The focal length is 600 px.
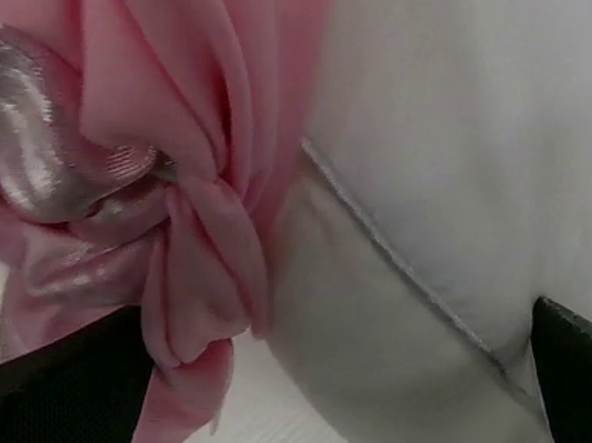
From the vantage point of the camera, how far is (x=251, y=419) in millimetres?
327

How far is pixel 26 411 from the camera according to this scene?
93 millimetres

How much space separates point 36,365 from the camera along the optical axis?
10.4 centimetres

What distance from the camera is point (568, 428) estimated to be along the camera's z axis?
4.68 inches
